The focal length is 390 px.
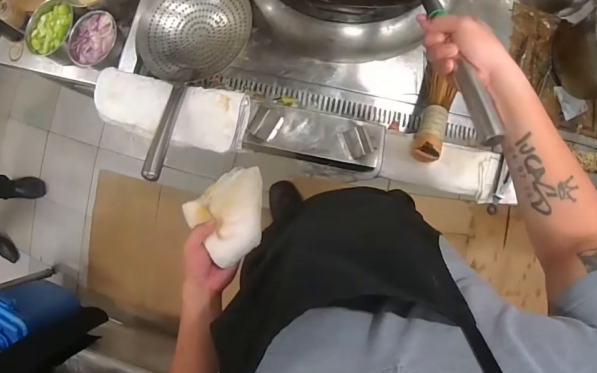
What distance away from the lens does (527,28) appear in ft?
2.406

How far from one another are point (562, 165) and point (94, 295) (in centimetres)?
159.1

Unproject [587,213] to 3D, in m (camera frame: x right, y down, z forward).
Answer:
(0.301, 0.043, 0.321)

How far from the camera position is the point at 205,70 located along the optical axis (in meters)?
0.710

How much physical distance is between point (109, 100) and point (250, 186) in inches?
13.26

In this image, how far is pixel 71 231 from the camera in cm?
144.5

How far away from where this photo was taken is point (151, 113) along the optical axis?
0.665 m

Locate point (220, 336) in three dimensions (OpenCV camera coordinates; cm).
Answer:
(-7.6, 14.7, 34.8)

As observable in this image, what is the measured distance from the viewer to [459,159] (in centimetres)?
69.0

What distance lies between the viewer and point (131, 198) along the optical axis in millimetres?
1444

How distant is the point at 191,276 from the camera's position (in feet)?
1.782

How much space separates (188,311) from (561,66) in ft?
3.025

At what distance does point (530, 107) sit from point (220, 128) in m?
0.503

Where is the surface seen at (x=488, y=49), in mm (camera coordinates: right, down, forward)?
(215, -149, 374)

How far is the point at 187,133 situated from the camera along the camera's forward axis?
68.0 centimetres

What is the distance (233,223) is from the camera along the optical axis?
55.0cm
